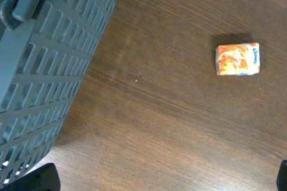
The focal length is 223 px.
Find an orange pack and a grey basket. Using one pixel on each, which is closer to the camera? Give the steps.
Orange pack: pixel (238, 59), depth ≈ 39.5 cm
Grey basket: pixel (32, 75), depth ≈ 20.9 cm
Comparison: 20.9 < 39.5
Answer: grey basket
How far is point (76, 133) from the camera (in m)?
0.418
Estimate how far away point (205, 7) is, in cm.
41.8
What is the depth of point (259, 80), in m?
0.425
